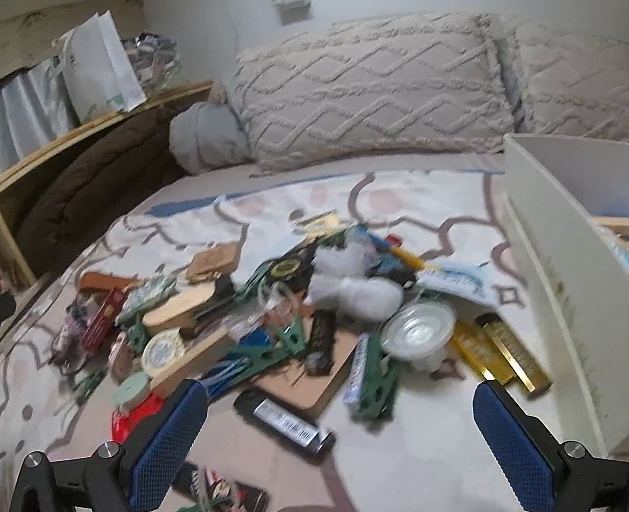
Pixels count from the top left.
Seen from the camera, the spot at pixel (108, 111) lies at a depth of 747 millimeters.
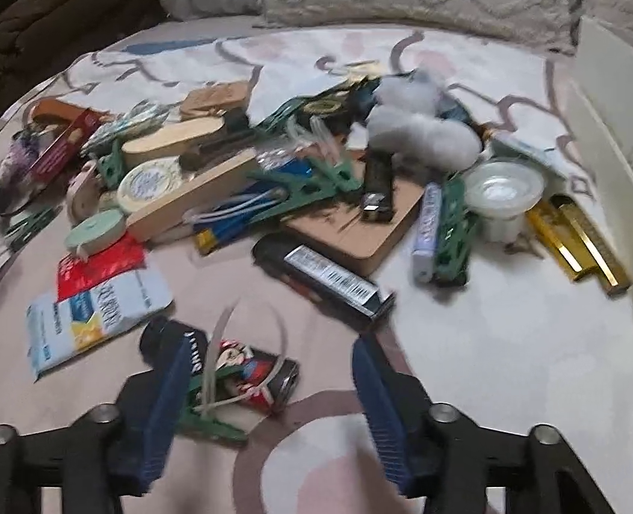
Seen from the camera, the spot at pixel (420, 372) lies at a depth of 152 millimeters.
